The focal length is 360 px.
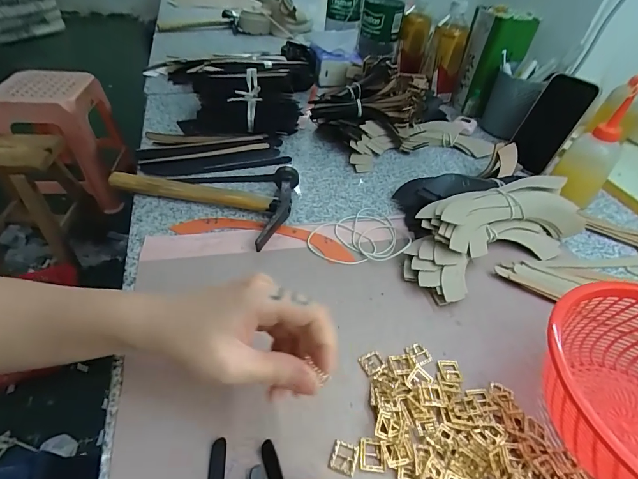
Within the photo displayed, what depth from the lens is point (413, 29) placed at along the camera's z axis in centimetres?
75.3

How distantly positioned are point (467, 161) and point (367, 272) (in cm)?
31.3

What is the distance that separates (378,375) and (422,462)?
72 mm

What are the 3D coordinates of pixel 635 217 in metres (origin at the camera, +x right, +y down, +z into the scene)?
(0.455, -0.032, 0.513)

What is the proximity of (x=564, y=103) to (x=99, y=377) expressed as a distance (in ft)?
4.111

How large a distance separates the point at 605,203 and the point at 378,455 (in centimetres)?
51.7

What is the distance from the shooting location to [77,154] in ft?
4.531

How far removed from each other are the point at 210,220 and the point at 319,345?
0.269 meters

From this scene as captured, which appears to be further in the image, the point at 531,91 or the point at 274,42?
the point at 274,42

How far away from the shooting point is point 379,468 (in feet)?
0.865

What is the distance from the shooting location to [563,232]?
44.3 centimetres

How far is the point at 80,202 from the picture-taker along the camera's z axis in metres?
1.363

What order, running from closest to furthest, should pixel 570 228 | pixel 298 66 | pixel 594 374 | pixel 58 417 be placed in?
pixel 594 374
pixel 570 228
pixel 298 66
pixel 58 417

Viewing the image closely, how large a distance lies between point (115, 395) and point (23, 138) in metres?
1.202

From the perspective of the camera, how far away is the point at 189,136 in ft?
1.855

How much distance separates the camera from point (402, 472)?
0.261 meters

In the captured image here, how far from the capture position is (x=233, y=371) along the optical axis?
22.6cm

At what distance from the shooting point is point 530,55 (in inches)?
24.98

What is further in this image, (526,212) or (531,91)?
(531,91)

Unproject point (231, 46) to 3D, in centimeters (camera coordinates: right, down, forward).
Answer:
(-26.4, -58.4, 107.9)

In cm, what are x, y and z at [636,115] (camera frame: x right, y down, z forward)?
(52.2, -20.3, 58.7)

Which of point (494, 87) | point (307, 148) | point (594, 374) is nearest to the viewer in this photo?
point (594, 374)

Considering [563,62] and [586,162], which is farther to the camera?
[563,62]
